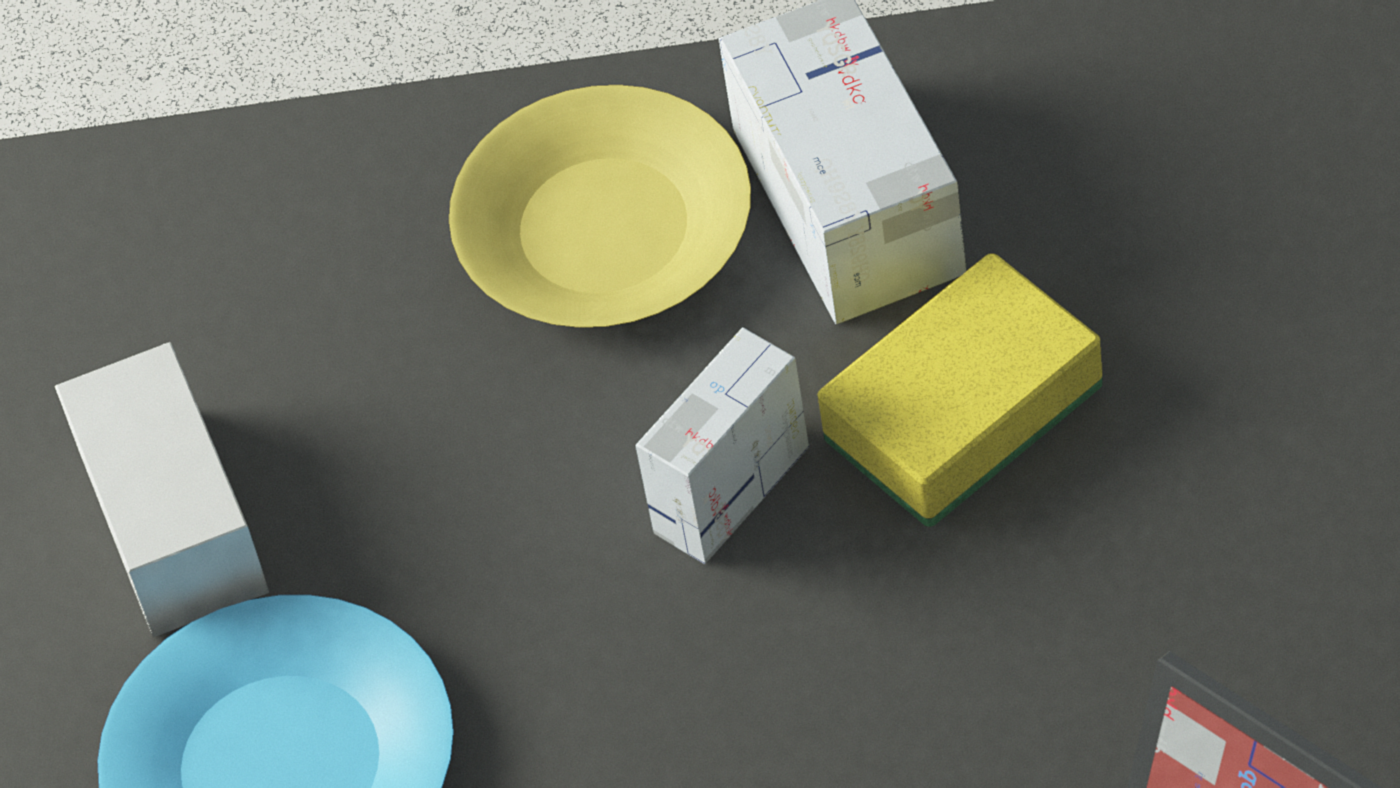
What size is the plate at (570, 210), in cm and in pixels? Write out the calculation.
True size ~ 14.5 cm
Edge pixels: (451, 232), (747, 179)
Apparent size = sqrt((747 - 451)**2 + (232 - 179)**2) = 301 px
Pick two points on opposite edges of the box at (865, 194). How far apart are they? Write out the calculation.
True size ~ 14.9 cm
Edge pixels: (772, 18), (917, 292)
Apparent size = sqrt((917 - 772)**2 + (292 - 18)**2) = 310 px
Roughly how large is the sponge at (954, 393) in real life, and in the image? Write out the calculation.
True size ~ 12.1 cm
Edge pixels: (861, 471), (1060, 306)
Apparent size = sqrt((1060 - 861)**2 + (471 - 306)**2) = 259 px
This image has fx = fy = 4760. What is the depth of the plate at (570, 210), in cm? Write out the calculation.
Depth = focal length * true size / apparent size = 4760 * 14.5 / 301 = 229.3 cm
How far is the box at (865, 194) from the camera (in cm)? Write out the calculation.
Depth = focal length * true size / apparent size = 4760 * 14.9 / 310 = 228.8 cm
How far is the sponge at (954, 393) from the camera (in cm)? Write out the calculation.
Depth = focal length * true size / apparent size = 4760 * 12.1 / 259 = 222.4 cm
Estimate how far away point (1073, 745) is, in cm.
211.7
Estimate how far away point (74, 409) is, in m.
2.21
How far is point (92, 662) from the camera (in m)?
2.20
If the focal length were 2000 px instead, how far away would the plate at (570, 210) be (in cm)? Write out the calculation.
Depth = focal length * true size / apparent size = 2000 * 14.5 / 301 = 96.3 cm
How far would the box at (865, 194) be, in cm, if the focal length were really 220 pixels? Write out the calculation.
Depth = focal length * true size / apparent size = 220 * 14.9 / 310 = 10.6 cm
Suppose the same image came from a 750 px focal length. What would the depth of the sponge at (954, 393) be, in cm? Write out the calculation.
Depth = focal length * true size / apparent size = 750 * 12.1 / 259 = 35.0 cm
